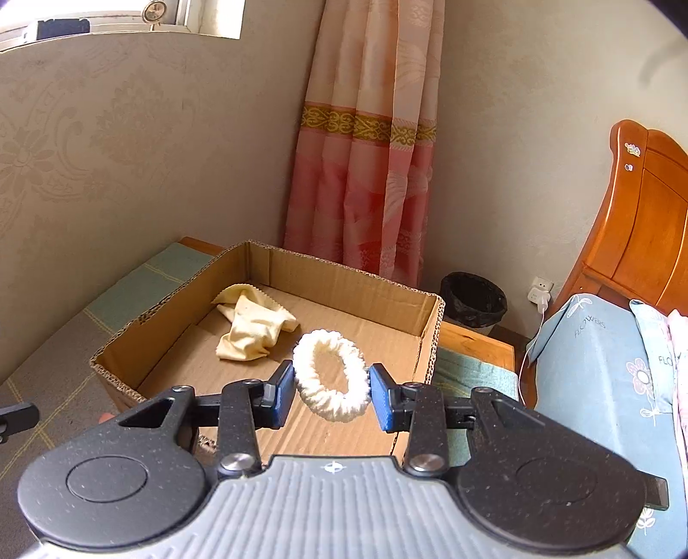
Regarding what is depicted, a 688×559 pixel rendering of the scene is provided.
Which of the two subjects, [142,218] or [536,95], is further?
[536,95]

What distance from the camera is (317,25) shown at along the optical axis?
23.06 inches

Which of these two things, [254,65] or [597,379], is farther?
[597,379]

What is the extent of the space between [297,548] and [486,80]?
1.169m

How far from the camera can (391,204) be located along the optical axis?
77.7 cm

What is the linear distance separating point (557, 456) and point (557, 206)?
3.830 feet

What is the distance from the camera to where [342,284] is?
1.246 ft

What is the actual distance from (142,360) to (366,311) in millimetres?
259

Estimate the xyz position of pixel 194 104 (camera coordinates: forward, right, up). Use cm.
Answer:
(41.7, -22.6, 30.9)

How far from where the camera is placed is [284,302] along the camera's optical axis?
1.304 ft

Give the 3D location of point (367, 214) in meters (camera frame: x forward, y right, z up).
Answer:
(0.791, 0.084, 0.205)

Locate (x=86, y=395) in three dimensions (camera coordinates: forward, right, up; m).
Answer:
(0.253, -0.264, -0.107)

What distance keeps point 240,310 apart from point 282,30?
0.601 m

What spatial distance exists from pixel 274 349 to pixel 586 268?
97.9 cm

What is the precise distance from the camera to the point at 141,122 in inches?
13.52

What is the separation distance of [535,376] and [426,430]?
3.506 feet

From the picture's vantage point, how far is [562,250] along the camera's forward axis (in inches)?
37.44

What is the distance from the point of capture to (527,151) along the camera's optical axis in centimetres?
85.0

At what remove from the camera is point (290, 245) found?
0.879 metres

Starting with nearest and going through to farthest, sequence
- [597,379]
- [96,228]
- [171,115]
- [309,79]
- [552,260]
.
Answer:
[96,228] < [171,115] < [597,379] < [309,79] < [552,260]

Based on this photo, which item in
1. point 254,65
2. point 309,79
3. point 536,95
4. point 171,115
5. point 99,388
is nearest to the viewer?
point 99,388

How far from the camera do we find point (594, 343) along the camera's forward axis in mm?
619

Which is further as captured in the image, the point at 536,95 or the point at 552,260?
the point at 552,260
